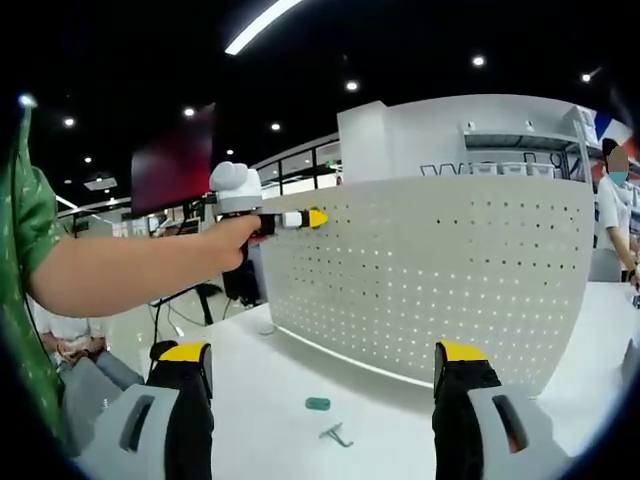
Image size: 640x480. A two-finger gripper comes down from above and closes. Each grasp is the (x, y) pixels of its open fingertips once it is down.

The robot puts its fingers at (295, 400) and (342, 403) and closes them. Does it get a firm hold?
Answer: Yes

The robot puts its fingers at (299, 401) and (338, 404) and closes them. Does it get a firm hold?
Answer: Yes

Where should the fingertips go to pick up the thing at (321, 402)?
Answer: [[297, 400], [340, 405]]

